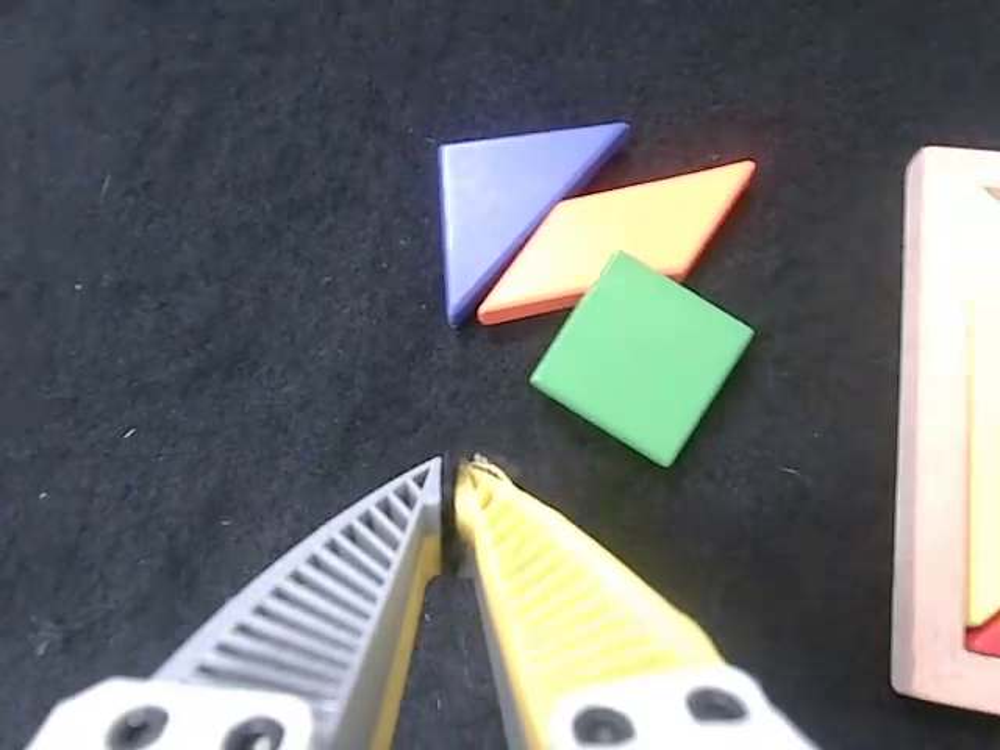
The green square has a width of 35mm.
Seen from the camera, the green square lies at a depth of 151mm.
